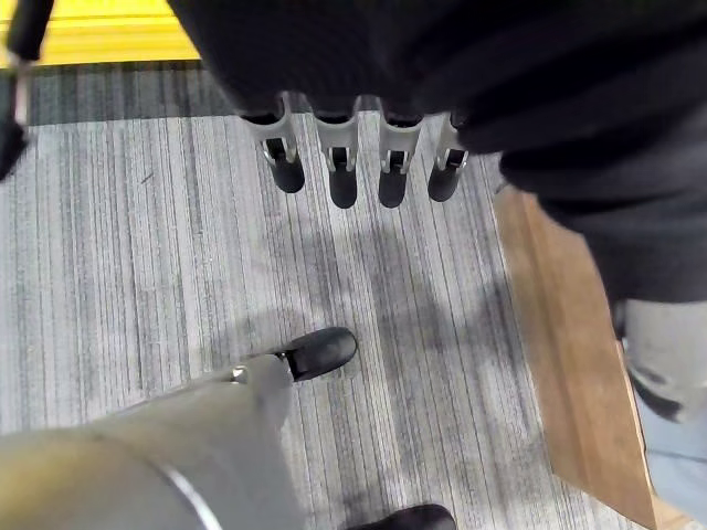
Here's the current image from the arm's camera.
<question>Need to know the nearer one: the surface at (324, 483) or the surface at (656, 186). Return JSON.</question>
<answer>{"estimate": "surface at (656, 186)"}</answer>
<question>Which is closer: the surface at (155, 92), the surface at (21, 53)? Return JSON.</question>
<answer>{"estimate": "surface at (21, 53)"}</answer>
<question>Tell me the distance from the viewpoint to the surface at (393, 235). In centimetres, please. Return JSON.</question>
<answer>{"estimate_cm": 61}</answer>
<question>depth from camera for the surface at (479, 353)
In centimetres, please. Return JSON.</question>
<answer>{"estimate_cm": 59}</answer>
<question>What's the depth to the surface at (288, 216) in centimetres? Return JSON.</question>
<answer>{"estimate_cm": 60}</answer>
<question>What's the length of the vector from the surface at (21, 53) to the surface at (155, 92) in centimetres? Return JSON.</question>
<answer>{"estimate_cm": 63}</answer>
